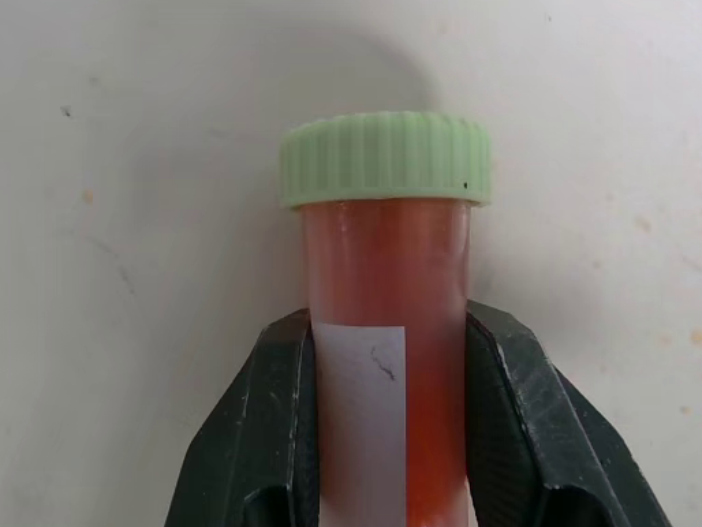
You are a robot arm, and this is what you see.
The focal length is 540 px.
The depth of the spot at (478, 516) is 8cm.
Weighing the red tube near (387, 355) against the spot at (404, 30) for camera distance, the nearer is the red tube near (387, 355).
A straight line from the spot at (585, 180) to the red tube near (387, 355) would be 6cm long.
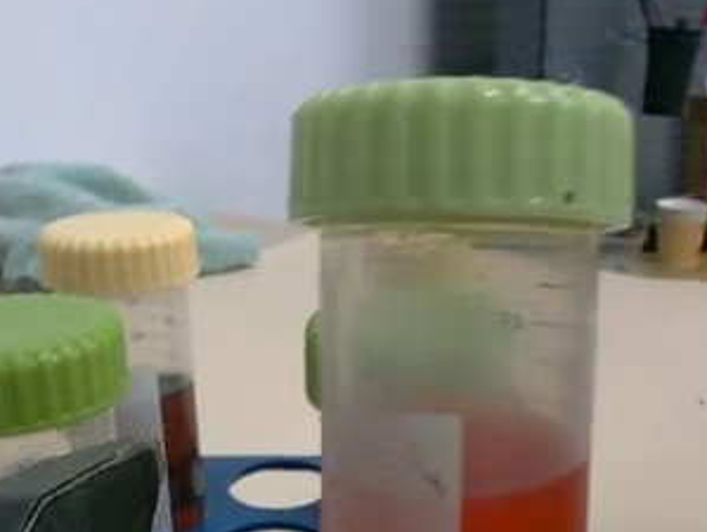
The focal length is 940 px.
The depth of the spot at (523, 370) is 9cm.
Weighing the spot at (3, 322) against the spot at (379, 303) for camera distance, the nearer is the spot at (379, 303).
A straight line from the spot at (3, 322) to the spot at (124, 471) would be 6cm long.
